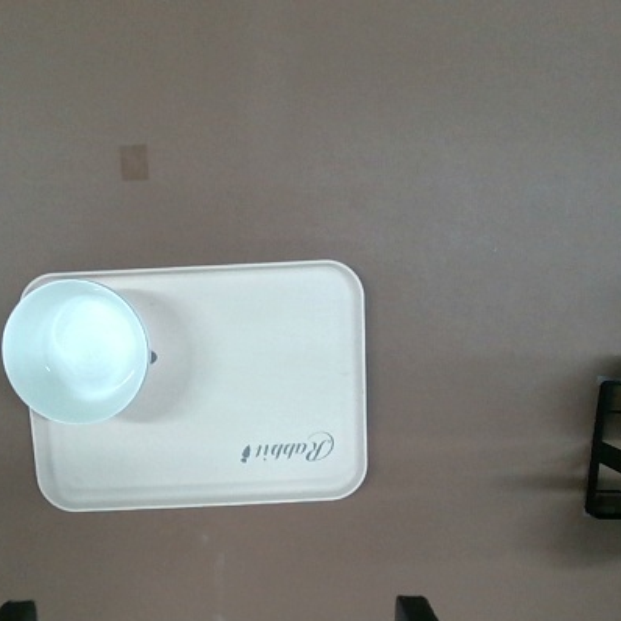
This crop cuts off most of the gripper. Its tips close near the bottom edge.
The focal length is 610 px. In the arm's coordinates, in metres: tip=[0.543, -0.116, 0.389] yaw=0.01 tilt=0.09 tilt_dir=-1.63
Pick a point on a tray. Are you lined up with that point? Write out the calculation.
Tray: at (255, 392)
Going straight down, the gripper lands at: (249, 373)
Gap right in the image ≈ 0.006 m
Gap up in the image ≈ -0.018 m
Image right, in the arm's axes = (cos(yaw), sin(yaw)) = (cos(0.01), sin(0.01)) = (1.000, 0.010)
Image up, in the arm's axes = (-sin(yaw), cos(yaw)) = (-0.010, 1.000)
Move = gap right * image right + gap up * image up = 0.006 * (1.000, 0.010) + (-0.018) * (-0.010, 1.000) = (0.006, -0.018) m
Target = tip + move = (0.543, -0.116) + (0.006, -0.018) = (0.549, -0.134) m
Distance to move = sqrt(0.006^2 + (-0.018)^2) = 0.019 m
Lined up (within 0.02 m)? 0.019 < 0.02, so yes
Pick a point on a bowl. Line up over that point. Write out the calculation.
Bowl: at (74, 350)
Going straight down, the gripper lands at: (249, 373)
Gap right in the image ≈ -0.155 m
Gap up in the image ≈ 0.026 m
Image right, in the arm's axes = (cos(yaw), sin(yaw)) = (cos(0.01), sin(0.01)) = (1.000, 0.010)
Image up, in the arm's axes = (-sin(yaw), cos(yaw)) = (-0.010, 1.000)
Move = gap right * image right + gap up * image up = -0.155 * (1.000, 0.010) + 0.026 * (-0.010, 1.000) = (-0.155, 0.024) m
Target = tip + move = (0.543, -0.116) + (-0.155, 0.024) = (0.388, -0.092) m
Distance to move = sqrt((-0.155)^2 + 0.024^2) = 0.157 m
Lined up before the move (within 0.02 m)? 0.157 >= 0.02, so no
